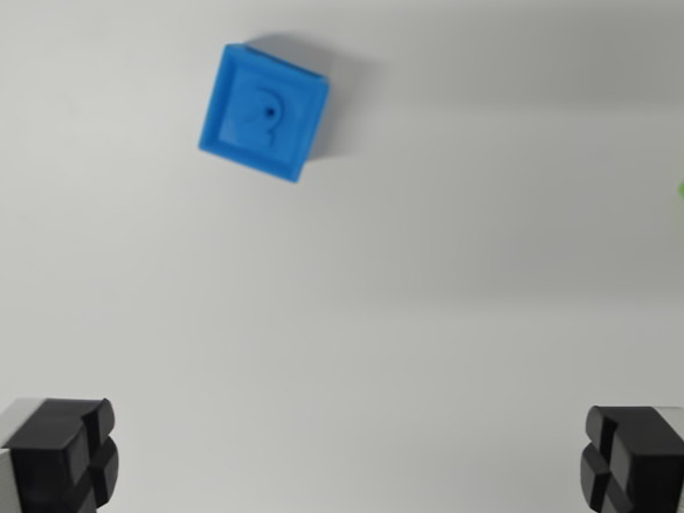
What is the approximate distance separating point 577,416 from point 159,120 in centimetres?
34.2

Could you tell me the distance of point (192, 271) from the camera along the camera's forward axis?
1.256ft

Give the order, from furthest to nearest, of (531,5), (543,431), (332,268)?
(543,431)
(332,268)
(531,5)

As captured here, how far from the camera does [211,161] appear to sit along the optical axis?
36.0 centimetres

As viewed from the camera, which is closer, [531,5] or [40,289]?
[531,5]

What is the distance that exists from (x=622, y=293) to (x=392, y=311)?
153mm

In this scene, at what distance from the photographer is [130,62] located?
0.34 metres

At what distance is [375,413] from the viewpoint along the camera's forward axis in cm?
41.7

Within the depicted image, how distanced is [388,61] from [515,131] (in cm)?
8.6

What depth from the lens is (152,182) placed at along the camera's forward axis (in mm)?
364

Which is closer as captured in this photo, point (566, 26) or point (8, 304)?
point (566, 26)

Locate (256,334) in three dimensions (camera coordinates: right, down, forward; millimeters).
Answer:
(-57, 52, 397)

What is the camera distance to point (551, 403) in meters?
0.41

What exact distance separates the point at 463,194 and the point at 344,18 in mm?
125

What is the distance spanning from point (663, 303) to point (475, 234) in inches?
5.43

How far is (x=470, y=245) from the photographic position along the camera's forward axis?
377 mm

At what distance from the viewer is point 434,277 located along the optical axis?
0.38 m

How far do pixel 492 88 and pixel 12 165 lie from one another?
0.29 m

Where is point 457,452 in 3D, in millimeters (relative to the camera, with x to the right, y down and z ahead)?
(84, 143, 428)

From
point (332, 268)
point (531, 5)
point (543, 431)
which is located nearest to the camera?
point (531, 5)

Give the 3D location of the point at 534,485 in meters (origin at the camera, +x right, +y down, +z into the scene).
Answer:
(0.144, 0.171, 0.437)

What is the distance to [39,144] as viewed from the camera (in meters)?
0.36

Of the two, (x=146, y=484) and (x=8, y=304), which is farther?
(x=146, y=484)
